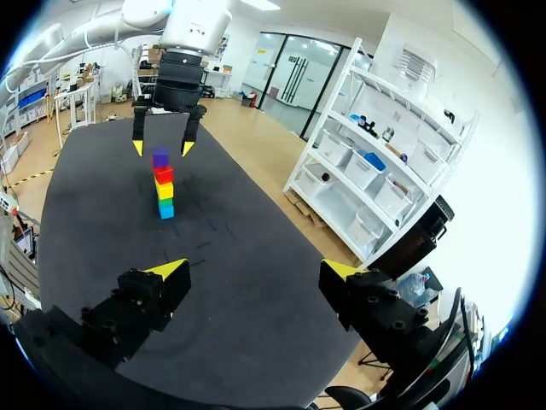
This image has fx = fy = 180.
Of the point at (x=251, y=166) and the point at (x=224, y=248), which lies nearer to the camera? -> point at (x=224, y=248)
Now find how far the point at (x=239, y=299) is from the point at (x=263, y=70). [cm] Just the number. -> 449.1
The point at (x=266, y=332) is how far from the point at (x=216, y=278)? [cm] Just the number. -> 14.3
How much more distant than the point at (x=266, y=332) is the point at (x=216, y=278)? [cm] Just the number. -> 5.3
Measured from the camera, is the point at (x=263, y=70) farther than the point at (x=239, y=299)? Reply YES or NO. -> YES
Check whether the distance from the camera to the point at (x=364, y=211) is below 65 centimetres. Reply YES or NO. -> NO
